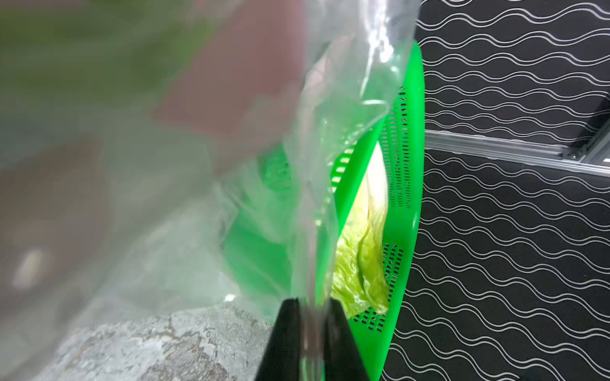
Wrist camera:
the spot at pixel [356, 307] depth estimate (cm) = 24.1
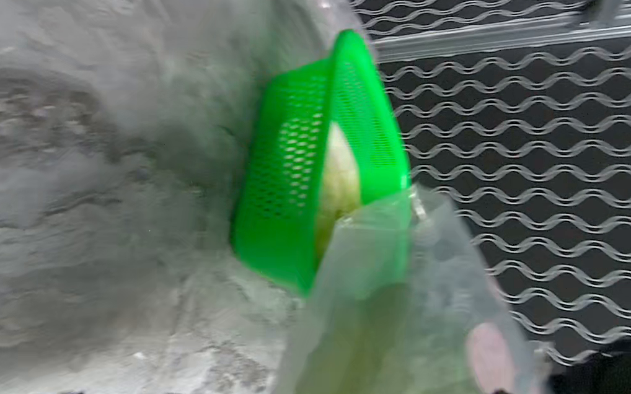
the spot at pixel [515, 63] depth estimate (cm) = 84.6
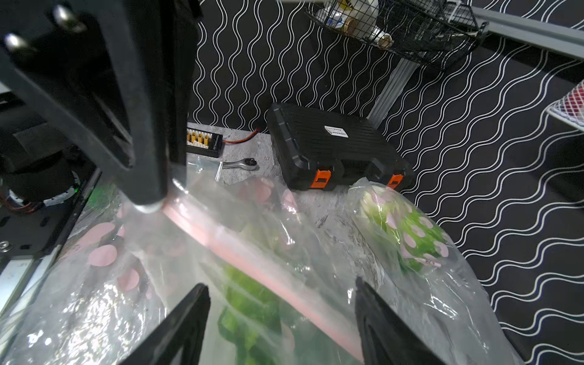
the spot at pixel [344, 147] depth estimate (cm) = 52.2
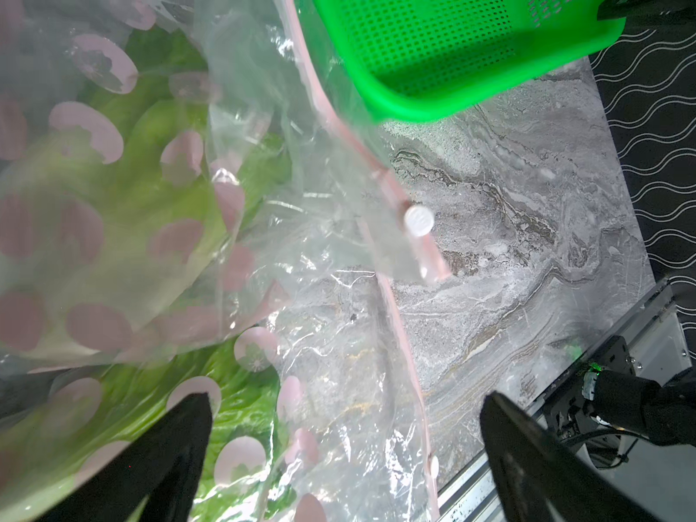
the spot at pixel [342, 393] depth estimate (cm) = 27.2
